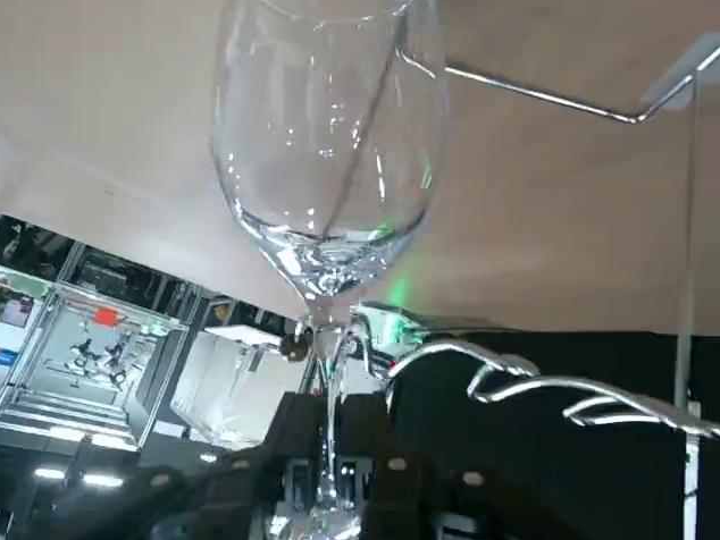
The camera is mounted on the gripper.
- How far away from the viewer does the surface at (11, 184) sit?
- around 1.000 m
- Depth estimate for the surface at (376, 298), please.
- around 1.101 m
- In this image, which is closer: the surface at (28, 440) or the surface at (350, 448)?
- the surface at (350, 448)
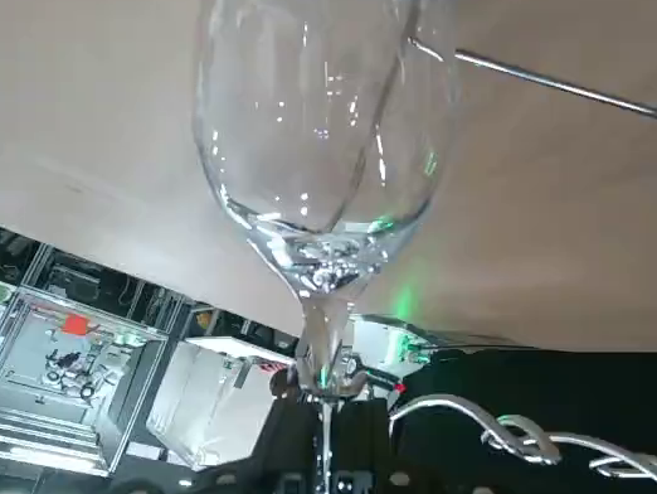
- How far away from the viewer does the surface at (49, 379) sit?
- around 4.965 m
- Depth estimate for the surface at (8, 480), please.
- around 4.658 m
- In this image, which is closer: the surface at (549, 277) or the surface at (267, 271)?
- the surface at (549, 277)
